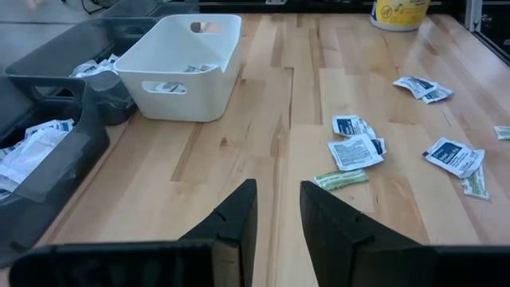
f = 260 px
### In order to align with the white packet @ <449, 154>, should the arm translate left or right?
right

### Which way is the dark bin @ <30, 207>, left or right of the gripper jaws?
left

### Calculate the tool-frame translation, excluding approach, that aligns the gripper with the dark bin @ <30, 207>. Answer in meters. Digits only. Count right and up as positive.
-0.222, -0.080

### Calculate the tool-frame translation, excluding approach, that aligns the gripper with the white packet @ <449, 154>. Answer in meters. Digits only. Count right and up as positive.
0.213, -0.056

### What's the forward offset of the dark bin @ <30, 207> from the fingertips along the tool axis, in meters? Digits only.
0.107

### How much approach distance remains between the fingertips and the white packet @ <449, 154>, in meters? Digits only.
0.182

